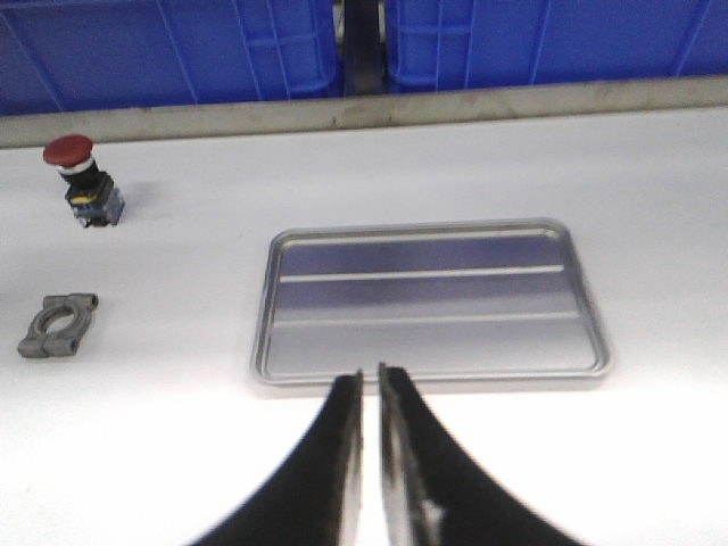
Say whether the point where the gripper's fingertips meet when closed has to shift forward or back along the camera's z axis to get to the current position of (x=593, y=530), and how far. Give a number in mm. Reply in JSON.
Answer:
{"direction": "forward", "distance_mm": 180}

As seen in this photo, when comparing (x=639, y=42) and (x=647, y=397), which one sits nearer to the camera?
(x=647, y=397)

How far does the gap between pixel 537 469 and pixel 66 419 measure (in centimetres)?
29.5

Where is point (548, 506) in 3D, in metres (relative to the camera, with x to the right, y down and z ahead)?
(0.102, 0.134, 0.307)

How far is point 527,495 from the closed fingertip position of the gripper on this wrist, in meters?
0.236

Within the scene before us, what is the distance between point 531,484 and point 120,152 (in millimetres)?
484

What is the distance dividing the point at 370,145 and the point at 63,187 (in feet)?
0.969

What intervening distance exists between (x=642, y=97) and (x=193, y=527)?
529 millimetres

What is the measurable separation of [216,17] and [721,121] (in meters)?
0.476

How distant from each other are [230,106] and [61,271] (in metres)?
0.220

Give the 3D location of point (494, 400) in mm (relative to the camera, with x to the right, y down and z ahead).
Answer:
(83, 88, 352)

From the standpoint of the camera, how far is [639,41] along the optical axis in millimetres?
512

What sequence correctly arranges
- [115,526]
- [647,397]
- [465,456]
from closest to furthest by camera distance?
[465,456], [115,526], [647,397]

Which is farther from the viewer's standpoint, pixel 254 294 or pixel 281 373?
pixel 254 294

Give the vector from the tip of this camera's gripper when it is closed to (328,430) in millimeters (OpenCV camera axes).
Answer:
(-8, -5, -28)

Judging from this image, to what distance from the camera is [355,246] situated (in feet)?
1.481

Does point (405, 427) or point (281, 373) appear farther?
point (281, 373)

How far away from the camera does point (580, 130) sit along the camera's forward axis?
1.781 ft

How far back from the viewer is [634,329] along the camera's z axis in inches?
15.05

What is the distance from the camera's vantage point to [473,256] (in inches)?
17.12

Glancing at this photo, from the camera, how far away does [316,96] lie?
1.826ft

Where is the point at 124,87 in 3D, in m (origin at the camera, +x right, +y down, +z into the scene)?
(-0.230, -0.168, 0.549)

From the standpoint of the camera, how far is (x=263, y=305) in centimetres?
41.1

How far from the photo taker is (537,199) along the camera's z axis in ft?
1.570

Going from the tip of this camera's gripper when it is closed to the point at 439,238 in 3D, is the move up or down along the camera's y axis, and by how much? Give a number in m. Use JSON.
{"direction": "up", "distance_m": 0.049}

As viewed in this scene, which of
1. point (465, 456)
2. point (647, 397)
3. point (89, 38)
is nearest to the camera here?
point (465, 456)

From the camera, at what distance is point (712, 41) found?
0.511 metres
